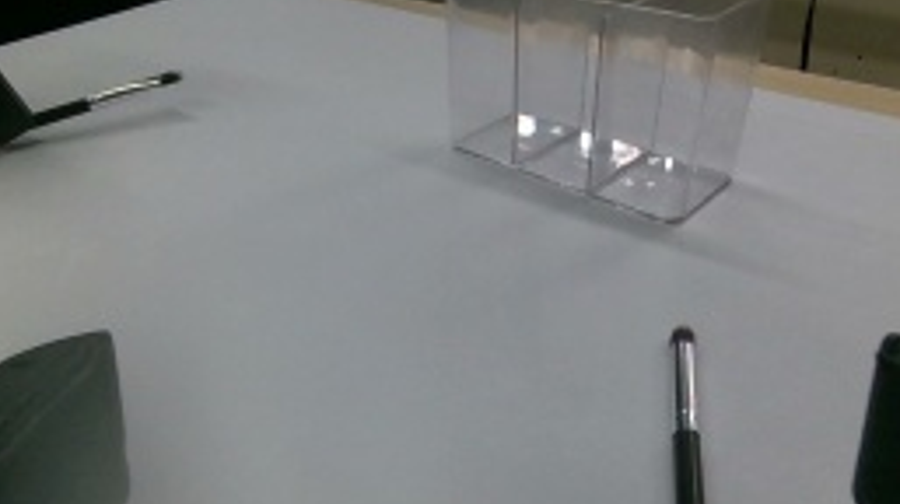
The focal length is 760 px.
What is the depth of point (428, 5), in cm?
68.5
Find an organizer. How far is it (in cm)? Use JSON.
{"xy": [604, 12], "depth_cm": 29.1}
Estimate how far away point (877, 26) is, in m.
1.321
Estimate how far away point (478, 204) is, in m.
0.340
